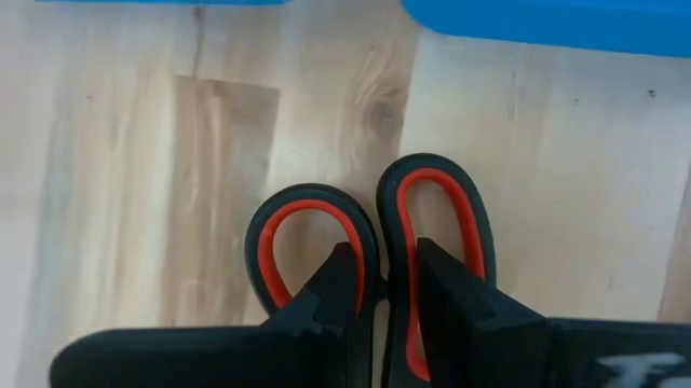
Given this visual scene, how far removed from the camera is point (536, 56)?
0.112m

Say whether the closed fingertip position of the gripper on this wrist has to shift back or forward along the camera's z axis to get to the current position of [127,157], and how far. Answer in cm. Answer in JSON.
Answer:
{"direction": "forward", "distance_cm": 2.0}

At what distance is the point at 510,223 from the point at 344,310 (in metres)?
0.073

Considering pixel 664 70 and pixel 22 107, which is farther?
pixel 22 107

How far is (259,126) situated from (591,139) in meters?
0.109

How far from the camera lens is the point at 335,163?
120 mm

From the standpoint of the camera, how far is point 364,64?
0.390 ft

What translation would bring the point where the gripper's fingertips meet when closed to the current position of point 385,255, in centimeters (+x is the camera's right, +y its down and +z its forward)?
(0.1, -0.1, -0.4)

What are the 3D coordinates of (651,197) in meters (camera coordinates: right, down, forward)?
(0.094, 0.000, 0.107)

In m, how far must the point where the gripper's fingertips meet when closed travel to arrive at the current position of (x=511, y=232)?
0.043

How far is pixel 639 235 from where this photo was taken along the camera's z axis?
108 millimetres

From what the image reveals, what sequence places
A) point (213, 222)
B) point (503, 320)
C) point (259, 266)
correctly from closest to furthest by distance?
point (503, 320) → point (259, 266) → point (213, 222)

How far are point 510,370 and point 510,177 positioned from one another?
0.081 meters

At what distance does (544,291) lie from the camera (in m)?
0.111

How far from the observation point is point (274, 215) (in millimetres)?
101

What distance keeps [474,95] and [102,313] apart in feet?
0.510

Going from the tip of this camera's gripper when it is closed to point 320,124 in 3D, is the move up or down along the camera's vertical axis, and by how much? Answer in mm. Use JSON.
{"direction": "up", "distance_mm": 44}

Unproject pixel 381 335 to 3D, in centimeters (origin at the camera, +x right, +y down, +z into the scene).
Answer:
(1.0, 4.2, 10.6)

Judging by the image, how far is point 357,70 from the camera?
11.9 centimetres

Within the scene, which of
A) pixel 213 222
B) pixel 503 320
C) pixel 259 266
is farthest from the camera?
pixel 213 222

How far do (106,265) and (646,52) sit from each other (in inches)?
7.71

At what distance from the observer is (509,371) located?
0.044m

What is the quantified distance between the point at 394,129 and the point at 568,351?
9.1 cm

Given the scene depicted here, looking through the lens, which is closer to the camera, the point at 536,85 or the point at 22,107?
the point at 536,85

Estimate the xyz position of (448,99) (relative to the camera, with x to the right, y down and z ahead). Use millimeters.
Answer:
(33, -32, 115)

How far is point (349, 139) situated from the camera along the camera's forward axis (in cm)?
11.9

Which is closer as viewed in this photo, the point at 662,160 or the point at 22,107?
the point at 662,160
